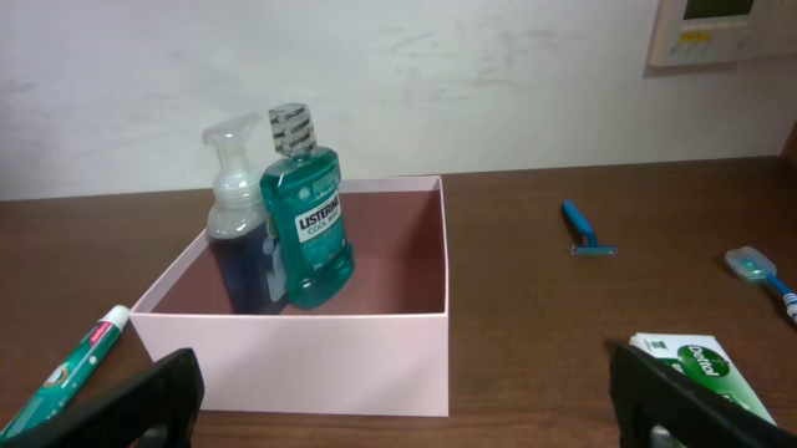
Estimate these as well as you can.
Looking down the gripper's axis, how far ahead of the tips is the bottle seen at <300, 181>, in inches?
That'd be 8.9in.

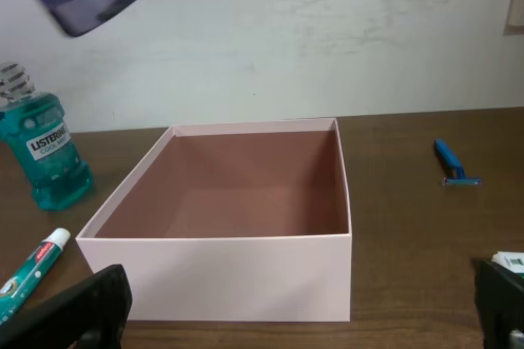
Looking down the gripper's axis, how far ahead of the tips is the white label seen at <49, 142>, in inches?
That'd be 11.8in.

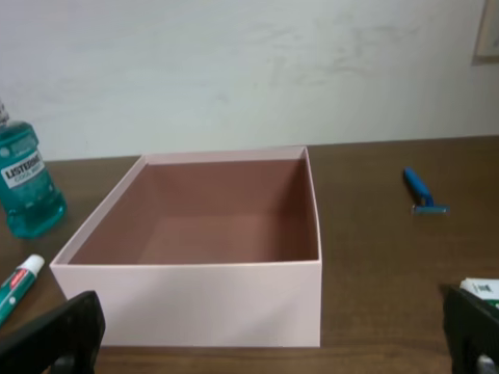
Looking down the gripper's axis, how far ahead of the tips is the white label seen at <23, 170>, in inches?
That'd be 11.8in.

